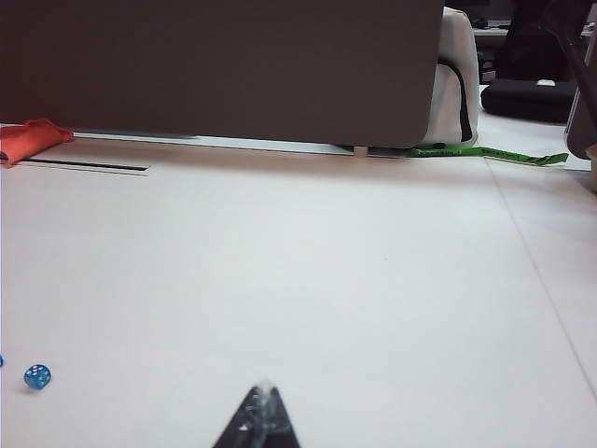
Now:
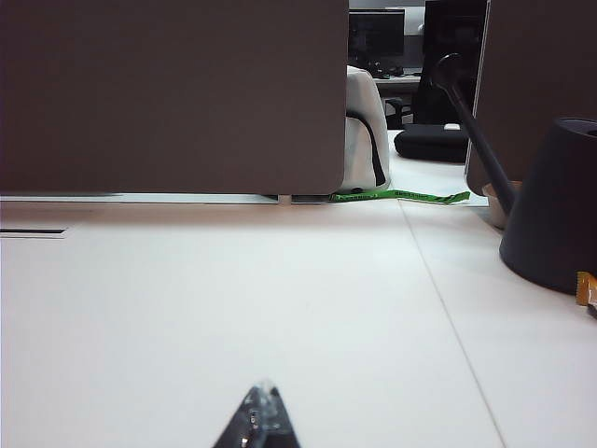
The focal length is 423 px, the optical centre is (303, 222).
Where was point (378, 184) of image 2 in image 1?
[463, 140]
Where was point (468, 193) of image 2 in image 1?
[566, 155]
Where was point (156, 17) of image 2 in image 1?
out of view
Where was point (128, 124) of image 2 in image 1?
[208, 65]
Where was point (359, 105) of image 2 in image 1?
[452, 51]
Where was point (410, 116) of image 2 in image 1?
[492, 72]
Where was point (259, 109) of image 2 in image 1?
[343, 52]
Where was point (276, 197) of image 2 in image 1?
[351, 148]
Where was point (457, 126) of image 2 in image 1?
[552, 82]
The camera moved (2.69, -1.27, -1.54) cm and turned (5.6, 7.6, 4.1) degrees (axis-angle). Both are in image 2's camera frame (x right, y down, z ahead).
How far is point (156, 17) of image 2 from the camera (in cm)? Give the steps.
In image 1: out of view, so can't triangulate
Estimated depth ≈ 62.1 cm
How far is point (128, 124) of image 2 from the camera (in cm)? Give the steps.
In image 1: (208, 65)
Lens distortion: small
With the camera's turn undone = (208, 65) rotated by (-5.6, -7.6, -4.1) degrees = (141, 114)
Parallax in x = 141 − 128 = 13 px
Pixels from centre = 141 − 303 = -162 px
Depth = (focal length × move right − pixels from centre × move ahead) / parallax = (423 × 2.69 − (-162) × (-1.54)) / 13 = (1137.87 − 249.48) / 13 = 888.39 / 13 = 68.3 cm
